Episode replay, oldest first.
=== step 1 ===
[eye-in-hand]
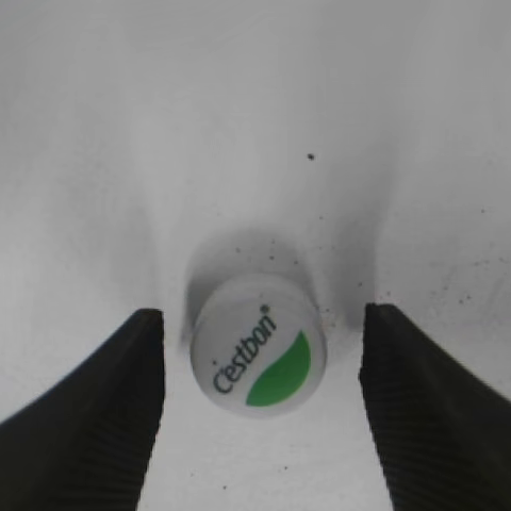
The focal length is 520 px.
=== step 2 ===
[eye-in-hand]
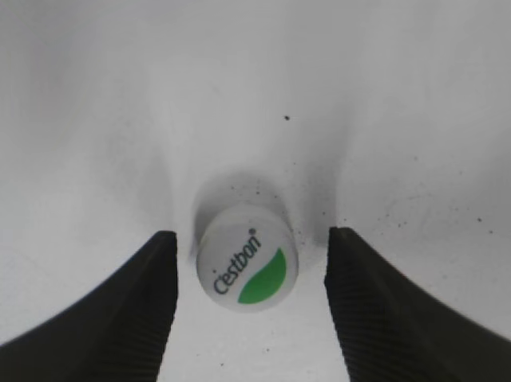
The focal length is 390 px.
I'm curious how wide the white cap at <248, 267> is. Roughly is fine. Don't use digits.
three centimetres
